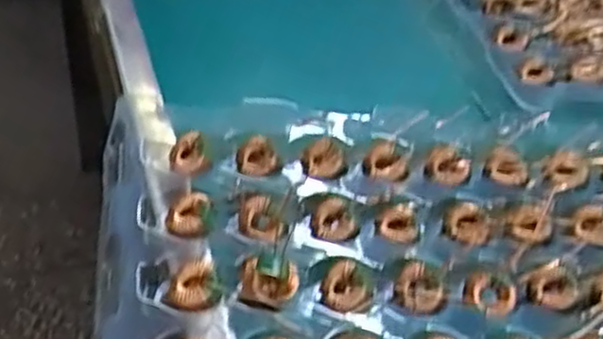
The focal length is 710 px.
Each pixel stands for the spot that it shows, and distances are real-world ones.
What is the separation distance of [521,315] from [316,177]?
0.11 metres

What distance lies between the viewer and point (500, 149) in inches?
14.55

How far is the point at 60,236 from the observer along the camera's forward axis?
116.7 centimetres

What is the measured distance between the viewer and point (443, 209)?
33.7 cm

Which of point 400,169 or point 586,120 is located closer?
point 400,169

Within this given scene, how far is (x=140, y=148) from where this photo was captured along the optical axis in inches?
13.09

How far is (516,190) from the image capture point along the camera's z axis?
356 millimetres

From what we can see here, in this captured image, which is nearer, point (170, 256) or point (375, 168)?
point (170, 256)

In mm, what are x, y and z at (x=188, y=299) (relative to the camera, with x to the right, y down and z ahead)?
(-45, 52, 275)

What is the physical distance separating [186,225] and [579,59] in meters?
0.27

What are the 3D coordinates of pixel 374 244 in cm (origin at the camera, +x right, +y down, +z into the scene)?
(3.2, 3.4, 31.8)

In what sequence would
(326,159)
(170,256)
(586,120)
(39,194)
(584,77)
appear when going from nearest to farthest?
1. (170,256)
2. (326,159)
3. (586,120)
4. (584,77)
5. (39,194)

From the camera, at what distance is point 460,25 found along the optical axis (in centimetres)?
46.1

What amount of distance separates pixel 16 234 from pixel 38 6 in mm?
678

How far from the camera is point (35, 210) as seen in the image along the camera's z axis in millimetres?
1210

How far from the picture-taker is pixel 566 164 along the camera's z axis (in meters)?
0.37

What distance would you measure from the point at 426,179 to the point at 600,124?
0.377ft

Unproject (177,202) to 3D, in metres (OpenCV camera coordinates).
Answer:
(-0.055, 0.015, 0.313)

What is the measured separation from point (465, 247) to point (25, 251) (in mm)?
972

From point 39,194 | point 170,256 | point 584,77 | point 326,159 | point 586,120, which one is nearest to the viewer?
point 170,256

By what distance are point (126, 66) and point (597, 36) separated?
0.947 feet

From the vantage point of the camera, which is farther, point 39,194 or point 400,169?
point 39,194

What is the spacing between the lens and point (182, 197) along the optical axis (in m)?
0.31
